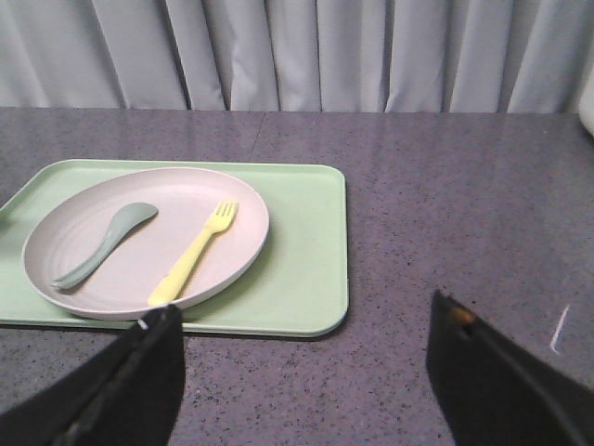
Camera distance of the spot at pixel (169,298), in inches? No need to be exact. 15in.
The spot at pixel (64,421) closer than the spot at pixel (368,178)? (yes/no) Yes.
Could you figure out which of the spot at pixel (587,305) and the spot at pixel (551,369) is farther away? The spot at pixel (587,305).
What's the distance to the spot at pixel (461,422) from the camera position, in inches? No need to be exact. 4in.
